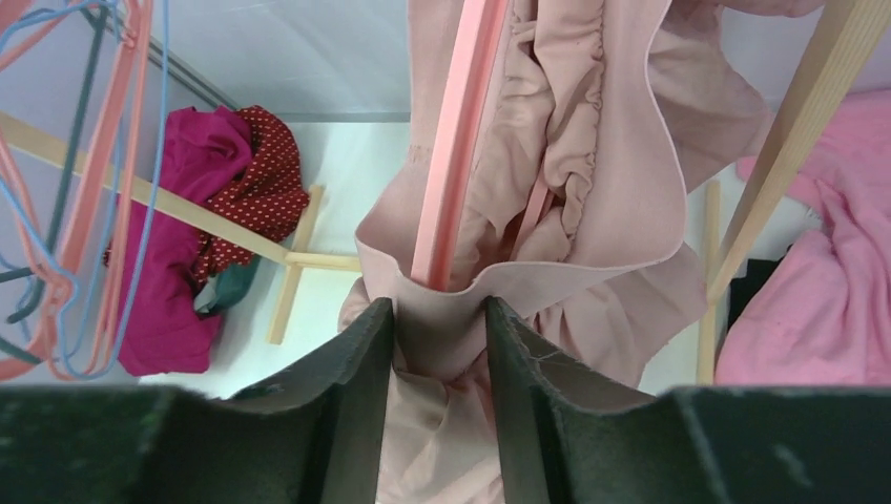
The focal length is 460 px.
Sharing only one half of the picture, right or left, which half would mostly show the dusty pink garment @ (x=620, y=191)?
right
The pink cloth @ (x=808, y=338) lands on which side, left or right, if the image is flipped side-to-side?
left
